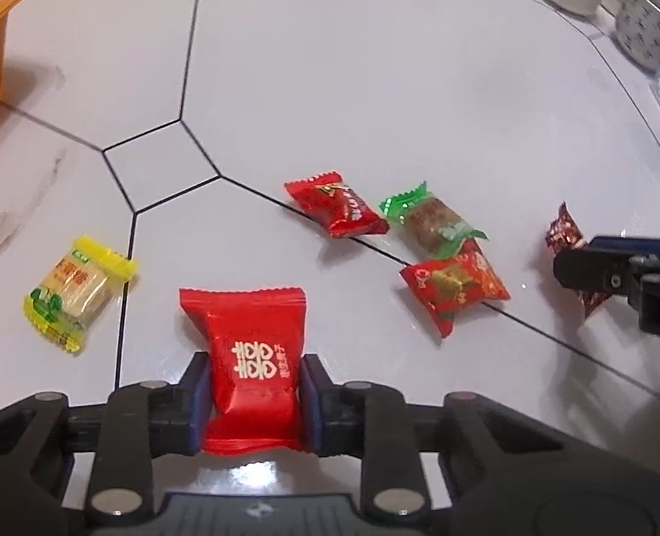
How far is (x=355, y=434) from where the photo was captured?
10.2 centimetres

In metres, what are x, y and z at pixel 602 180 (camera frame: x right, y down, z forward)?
(0.183, -0.055, 0.280)

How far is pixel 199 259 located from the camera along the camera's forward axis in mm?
199

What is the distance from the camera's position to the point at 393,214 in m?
0.215

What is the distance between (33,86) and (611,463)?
31.0 cm

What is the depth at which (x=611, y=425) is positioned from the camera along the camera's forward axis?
19.8cm

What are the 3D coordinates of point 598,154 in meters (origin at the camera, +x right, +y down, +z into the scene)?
(0.191, -0.076, 0.294)

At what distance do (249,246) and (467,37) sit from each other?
25.3cm

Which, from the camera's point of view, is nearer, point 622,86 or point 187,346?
point 187,346

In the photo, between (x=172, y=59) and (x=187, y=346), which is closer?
(x=187, y=346)

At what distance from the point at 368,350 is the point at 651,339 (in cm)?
17.2

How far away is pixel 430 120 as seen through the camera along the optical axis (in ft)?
0.888

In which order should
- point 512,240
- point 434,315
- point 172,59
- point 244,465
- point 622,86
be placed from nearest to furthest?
1. point 244,465
2. point 434,315
3. point 512,240
4. point 172,59
5. point 622,86

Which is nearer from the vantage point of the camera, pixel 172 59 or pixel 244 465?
pixel 244 465

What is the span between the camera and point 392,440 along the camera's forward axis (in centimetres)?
8.3

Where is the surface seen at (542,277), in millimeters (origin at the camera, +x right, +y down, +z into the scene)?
(110, 6, 231)

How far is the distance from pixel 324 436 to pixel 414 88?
0.792 feet

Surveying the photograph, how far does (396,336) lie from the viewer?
7.88 inches

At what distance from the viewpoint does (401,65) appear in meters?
0.293

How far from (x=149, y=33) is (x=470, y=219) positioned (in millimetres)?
228

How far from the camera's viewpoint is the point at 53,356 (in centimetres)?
16.5

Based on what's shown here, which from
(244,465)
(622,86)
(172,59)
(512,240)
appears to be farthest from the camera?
(622,86)

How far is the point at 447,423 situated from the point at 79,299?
0.462 feet
